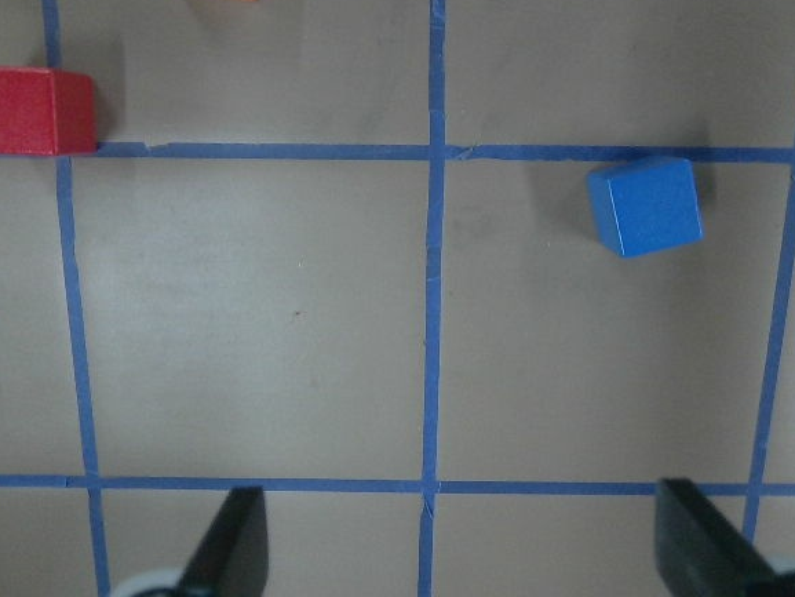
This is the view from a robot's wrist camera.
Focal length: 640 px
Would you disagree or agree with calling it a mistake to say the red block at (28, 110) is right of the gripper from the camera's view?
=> agree
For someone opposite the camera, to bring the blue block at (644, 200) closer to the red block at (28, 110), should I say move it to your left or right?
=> right
